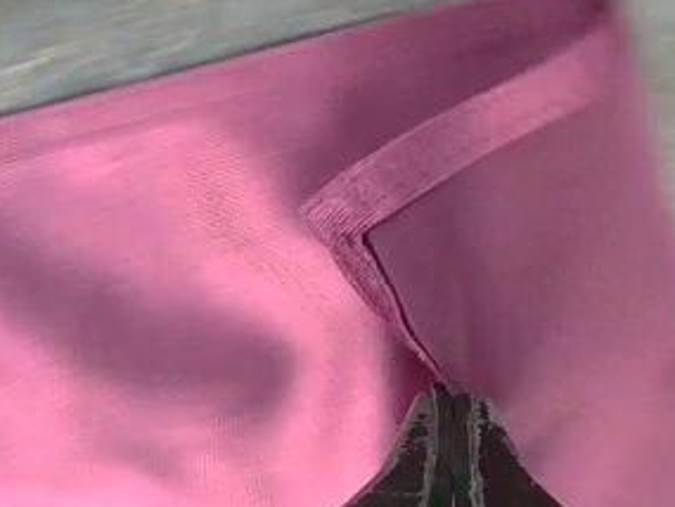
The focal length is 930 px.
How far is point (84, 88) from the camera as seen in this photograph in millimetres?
164

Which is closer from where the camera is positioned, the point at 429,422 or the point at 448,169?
the point at 429,422

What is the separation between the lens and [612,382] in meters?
0.181

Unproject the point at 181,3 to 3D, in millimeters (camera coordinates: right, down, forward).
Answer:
(-25, -41, 161)

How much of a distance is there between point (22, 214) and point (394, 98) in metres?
0.067

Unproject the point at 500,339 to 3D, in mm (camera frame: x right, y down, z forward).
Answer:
(32, 17, 177)

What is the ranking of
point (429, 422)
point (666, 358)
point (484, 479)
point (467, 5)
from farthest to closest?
point (666, 358)
point (467, 5)
point (429, 422)
point (484, 479)

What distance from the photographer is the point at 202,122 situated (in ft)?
0.543

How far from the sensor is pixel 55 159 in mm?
167

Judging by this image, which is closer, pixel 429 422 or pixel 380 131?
pixel 429 422

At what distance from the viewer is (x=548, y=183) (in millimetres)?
169

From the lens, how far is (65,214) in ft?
0.555

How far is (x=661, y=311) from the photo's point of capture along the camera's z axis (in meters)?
0.178

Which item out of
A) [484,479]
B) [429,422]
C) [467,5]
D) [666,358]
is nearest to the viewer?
[484,479]

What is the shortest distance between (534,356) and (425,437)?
0.207 feet

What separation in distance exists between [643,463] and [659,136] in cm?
6.9

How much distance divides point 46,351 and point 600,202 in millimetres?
106

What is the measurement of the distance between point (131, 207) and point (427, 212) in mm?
52

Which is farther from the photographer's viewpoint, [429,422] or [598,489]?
[598,489]

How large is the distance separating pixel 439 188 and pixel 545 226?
0.022 metres

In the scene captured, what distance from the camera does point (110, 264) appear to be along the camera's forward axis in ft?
0.563

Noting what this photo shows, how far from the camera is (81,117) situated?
165mm

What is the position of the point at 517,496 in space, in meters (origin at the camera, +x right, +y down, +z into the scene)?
(0.019, 0.026, 0.097)
